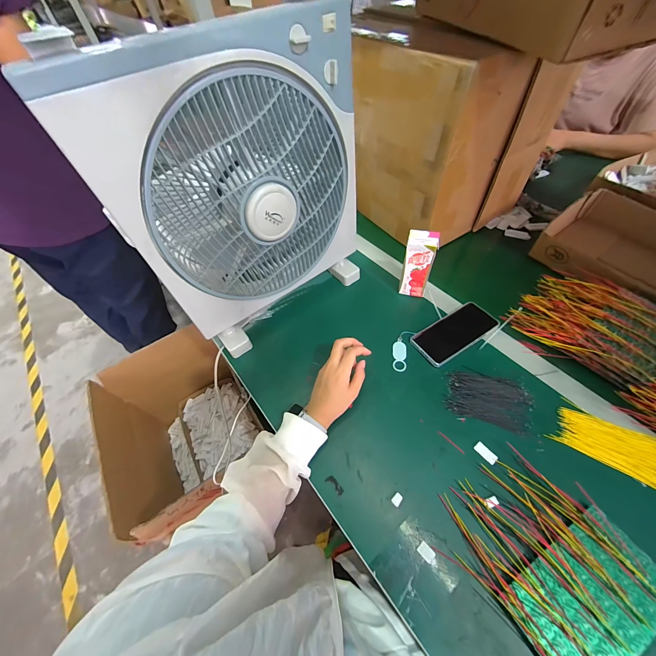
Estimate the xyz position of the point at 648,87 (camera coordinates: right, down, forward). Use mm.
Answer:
(889, -667, 783)

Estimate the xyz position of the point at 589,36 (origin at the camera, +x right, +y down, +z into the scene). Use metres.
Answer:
(0.310, -0.345, 0.335)

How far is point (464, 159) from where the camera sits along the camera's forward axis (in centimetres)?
51.7

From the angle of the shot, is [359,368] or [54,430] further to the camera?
[54,430]

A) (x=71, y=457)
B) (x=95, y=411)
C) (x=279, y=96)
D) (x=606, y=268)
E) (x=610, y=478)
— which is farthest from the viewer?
(x=71, y=457)

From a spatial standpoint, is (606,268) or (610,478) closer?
(610,478)

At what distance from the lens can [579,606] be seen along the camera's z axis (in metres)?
0.31

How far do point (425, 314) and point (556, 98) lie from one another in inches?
18.38

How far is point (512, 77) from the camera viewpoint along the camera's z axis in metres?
0.45

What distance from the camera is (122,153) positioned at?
297mm

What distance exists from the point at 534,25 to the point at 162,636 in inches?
28.15

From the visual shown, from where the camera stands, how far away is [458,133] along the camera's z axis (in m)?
0.46

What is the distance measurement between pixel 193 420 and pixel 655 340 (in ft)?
4.09

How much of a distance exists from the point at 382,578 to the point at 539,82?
2.574 ft

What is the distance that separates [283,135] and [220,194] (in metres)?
0.12

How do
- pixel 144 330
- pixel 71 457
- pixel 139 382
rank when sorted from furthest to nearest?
1. pixel 71 457
2. pixel 144 330
3. pixel 139 382

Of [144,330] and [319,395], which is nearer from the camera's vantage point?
[319,395]

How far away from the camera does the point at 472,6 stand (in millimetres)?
444

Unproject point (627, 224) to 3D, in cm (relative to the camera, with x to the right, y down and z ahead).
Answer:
(68.0, -23.6, 64.2)

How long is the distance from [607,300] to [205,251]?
65.8cm

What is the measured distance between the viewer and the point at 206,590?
0.22m

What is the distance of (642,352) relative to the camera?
43.0 cm

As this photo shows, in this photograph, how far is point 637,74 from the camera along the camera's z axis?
2.604 feet
